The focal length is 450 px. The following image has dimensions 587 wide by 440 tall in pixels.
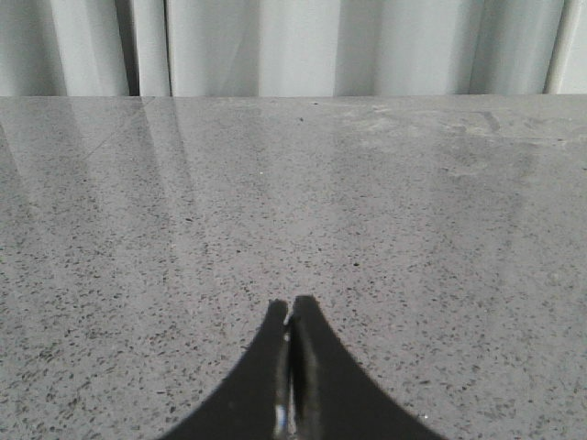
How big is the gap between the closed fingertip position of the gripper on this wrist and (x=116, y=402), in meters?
0.11

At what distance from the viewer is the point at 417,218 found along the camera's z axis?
328mm

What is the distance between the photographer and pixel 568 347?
0.702ft

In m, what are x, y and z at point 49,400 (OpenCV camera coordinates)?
(-0.100, 0.079, 0.189)

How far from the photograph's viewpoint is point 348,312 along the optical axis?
23.7 centimetres

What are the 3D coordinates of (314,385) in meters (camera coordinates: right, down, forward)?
(0.004, 0.029, 0.075)

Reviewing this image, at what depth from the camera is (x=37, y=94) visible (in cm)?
67.1

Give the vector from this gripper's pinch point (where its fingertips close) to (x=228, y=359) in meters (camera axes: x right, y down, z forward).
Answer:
(-0.031, 0.037, 0.092)

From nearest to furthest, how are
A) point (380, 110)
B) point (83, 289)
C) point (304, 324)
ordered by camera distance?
1. point (304, 324)
2. point (83, 289)
3. point (380, 110)

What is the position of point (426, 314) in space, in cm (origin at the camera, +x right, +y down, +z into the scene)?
(7.0, 5.5, 23.5)

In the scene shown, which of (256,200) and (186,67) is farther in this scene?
(186,67)

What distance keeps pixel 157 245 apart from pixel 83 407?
12.4 cm

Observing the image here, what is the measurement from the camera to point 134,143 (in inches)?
18.77

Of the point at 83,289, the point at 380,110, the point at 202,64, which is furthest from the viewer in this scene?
the point at 202,64

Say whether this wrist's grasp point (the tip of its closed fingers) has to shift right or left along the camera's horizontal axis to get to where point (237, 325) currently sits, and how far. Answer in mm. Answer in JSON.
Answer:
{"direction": "left", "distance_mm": 30}

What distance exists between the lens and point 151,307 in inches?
9.48

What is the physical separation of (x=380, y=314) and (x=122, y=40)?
1.843 feet

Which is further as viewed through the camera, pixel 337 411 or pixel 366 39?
pixel 366 39

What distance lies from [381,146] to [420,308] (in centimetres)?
25.7

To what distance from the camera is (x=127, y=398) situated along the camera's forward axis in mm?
190

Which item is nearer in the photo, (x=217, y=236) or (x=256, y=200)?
(x=217, y=236)

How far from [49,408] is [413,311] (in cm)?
17.3

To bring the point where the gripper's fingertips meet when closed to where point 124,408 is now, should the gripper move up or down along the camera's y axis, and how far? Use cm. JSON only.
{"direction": "down", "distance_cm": 4.9}

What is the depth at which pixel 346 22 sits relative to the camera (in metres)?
0.60

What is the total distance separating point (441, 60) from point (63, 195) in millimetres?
509

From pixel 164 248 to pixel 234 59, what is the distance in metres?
0.42

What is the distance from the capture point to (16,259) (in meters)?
0.28
